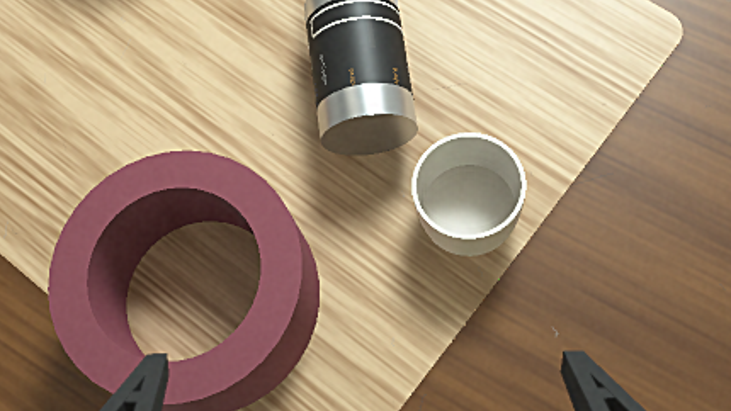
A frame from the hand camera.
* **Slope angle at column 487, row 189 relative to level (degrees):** 0
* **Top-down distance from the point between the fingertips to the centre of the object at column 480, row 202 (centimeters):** 11.1
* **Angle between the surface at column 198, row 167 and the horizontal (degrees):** 0
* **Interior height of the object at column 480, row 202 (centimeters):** 3.0
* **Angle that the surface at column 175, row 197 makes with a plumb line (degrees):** 0
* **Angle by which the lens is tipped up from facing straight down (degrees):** 20
